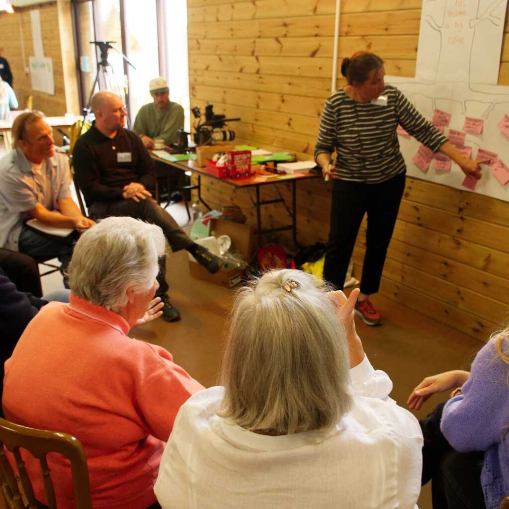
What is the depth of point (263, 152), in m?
3.990
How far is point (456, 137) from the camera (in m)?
2.705
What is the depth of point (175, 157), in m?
4.078
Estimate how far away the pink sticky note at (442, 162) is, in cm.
281.2
